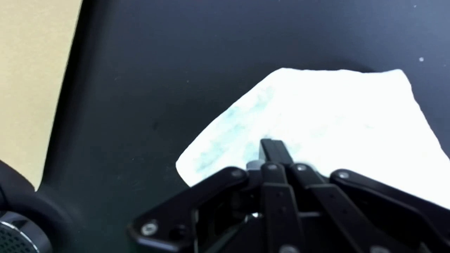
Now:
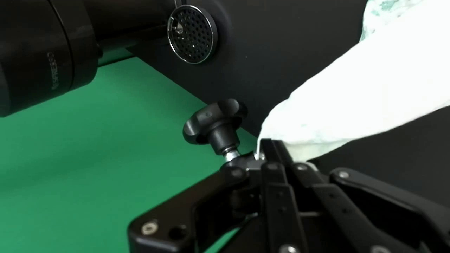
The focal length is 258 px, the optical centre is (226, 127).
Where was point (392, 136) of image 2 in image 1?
out of view
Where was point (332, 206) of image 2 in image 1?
on the gripper
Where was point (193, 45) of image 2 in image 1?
out of view
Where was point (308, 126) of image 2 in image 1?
out of view
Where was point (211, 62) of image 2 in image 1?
out of view
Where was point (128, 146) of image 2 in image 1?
out of view
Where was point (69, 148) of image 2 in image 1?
out of view
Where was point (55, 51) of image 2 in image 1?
out of view
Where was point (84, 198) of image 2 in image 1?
out of view
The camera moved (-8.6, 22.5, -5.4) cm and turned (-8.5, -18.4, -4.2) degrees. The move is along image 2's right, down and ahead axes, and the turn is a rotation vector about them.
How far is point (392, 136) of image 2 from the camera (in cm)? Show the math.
Match in image 1: out of view, so can't triangulate
Depth by eye ≈ 37.8 cm
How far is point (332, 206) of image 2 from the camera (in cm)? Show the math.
Match in image 1: it moves with the camera, so can't triangulate
Depth by eye ≈ 9.1 cm
